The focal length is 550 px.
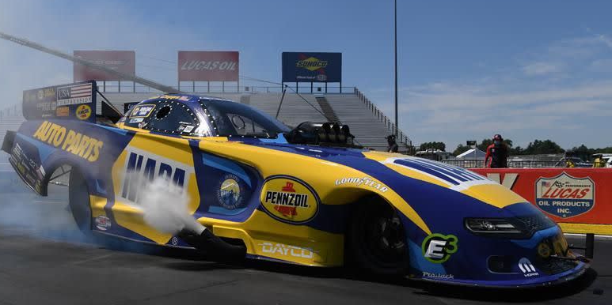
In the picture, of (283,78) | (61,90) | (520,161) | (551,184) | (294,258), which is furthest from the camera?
(283,78)

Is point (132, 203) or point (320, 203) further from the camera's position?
point (132, 203)

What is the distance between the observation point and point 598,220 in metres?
8.17

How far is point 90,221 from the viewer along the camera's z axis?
20.1 feet

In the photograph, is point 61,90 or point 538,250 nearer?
point 538,250

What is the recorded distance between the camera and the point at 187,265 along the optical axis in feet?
16.3

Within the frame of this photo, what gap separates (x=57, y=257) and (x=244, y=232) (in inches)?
80.2

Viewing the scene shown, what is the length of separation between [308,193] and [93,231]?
296 cm

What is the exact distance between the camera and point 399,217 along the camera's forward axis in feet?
13.1

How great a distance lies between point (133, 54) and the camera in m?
47.2

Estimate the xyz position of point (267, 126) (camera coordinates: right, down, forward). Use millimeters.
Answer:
(-392, -265, 5735)

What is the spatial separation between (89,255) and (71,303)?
1978mm

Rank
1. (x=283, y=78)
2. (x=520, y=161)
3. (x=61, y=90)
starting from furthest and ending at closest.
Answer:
(x=283, y=78) → (x=520, y=161) → (x=61, y=90)

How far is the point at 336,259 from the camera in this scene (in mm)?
4338

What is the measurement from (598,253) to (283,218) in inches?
146

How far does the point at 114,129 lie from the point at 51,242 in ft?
5.00

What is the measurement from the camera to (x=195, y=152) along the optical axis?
518cm

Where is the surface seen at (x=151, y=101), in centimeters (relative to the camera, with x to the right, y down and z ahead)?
(-172, -57, 624)

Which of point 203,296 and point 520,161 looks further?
point 520,161

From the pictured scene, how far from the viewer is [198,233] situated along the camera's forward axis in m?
4.90

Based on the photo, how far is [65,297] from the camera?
3811 mm

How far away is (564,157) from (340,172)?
21.6 metres

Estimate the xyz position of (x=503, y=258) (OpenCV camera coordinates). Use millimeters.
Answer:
(1308, 707, 3643)
